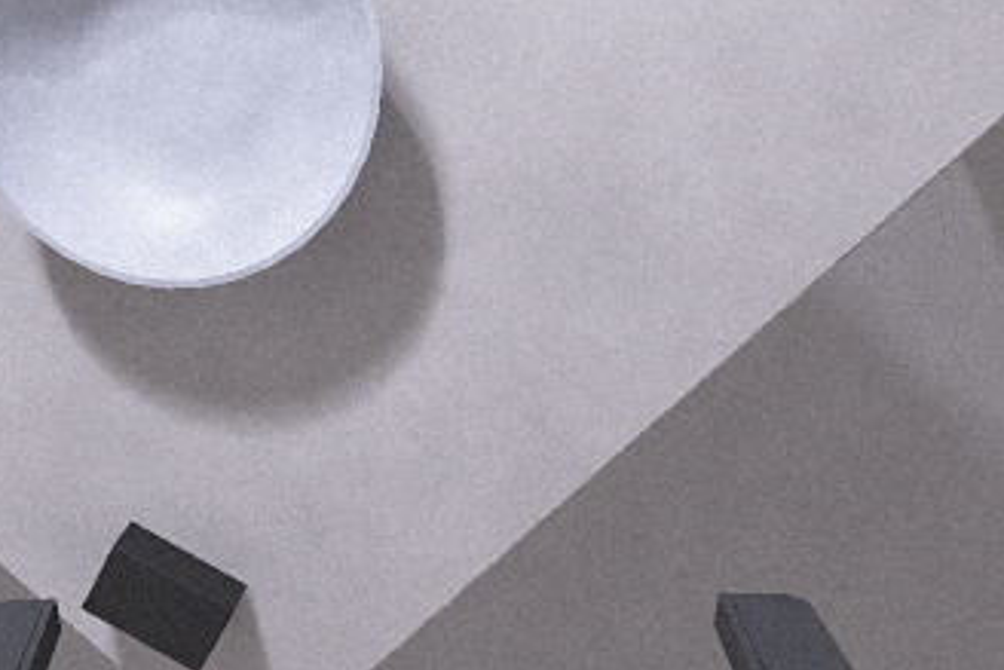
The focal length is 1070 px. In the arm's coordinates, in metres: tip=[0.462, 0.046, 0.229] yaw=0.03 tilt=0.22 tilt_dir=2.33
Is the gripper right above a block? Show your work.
Block: pixel (163, 598)
Going straight down, the gripper lands at: (494, 152)
Error right in the picture ≈ -0.125 m
Error up in the picture ≈ -0.176 m
Picture right, in the arm's axes = (cos(yaw), sin(yaw)) = (cos(0.03), sin(0.03)) = (1.000, 0.030)
Picture up, in the arm's axes = (-sin(yaw), cos(yaw)) = (-0.030, 1.000)
Move = error right · picture right + error up · picture up = -0.125 · (1.000, 0.030) + (-0.176) · (-0.030, 1.000) = (-0.120, -0.180) m
Target = tip + move = (0.462, 0.046) + (-0.120, -0.180) = (0.342, -0.134) m
Length of the move = √((-0.120)² + (-0.180)²) = 0.216 m
Lined up (within 0.02 m)? 0.216 ≥ 0.02, so no
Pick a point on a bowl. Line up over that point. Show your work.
Bowl: pixel (163, 56)
Going straight down, the gripper lands at: (494, 152)
Error right in the picture ≈ -0.118 m
Error up in the picture ≈ 0.034 m
Picture right, in the arm's axes = (cos(yaw), sin(yaw)) = (cos(0.03), sin(0.03)) = (1.000, 0.030)
Picture up, in the arm's axes = (-sin(yaw), cos(yaw)) = (-0.030, 1.000)
Move = error right · picture right + error up · picture up = -0.118 · (1.000, 0.030) + 0.034 · (-0.030, 1.000) = (-0.119, 0.030) m
Target = tip + move = (0.462, 0.046) + (-0.119, 0.030) = (0.343, 0.076) m
Length of the move = √((-0.119)² + 0.030²) = 0.123 m
Lined up before the move (within 0.02 m)? 0.123 ≥ 0.02, so no
